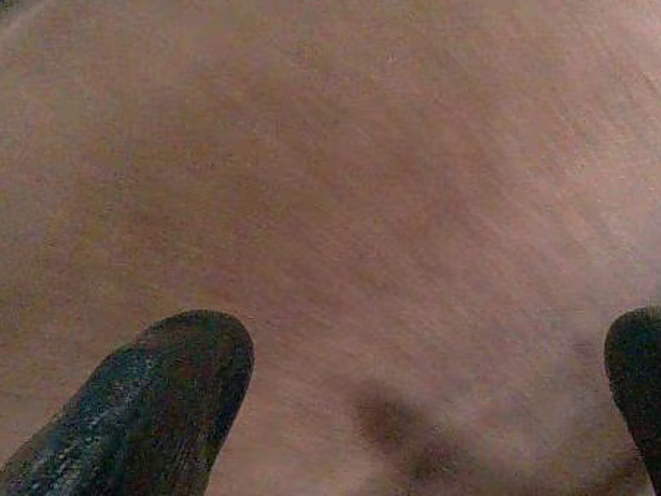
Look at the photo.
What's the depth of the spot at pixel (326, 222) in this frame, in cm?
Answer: 17.3cm
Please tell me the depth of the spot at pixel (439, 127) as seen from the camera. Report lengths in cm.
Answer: 17.6cm
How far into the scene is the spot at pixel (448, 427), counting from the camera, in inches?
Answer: 6.4in
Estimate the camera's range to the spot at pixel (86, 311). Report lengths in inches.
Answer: 7.4in
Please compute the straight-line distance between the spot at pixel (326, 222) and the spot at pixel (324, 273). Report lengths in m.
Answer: 0.015m
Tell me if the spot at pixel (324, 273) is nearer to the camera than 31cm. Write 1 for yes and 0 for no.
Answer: 1
